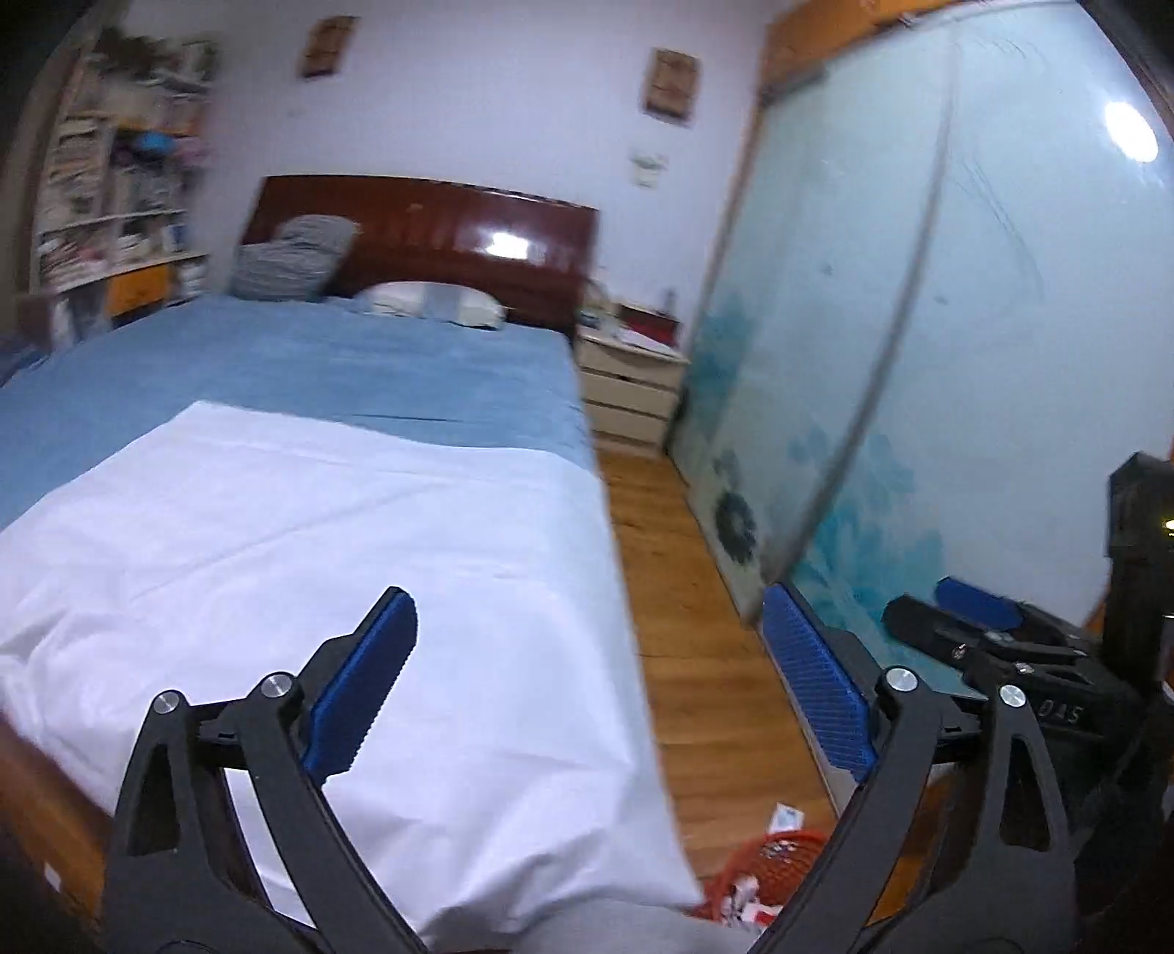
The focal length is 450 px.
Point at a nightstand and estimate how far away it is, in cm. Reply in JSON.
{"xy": [629, 385], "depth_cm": 201.4}
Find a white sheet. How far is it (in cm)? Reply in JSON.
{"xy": [503, 789], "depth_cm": 24.5}
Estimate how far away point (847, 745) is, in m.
0.06
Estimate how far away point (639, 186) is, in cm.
191.0
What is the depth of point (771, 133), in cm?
156.8
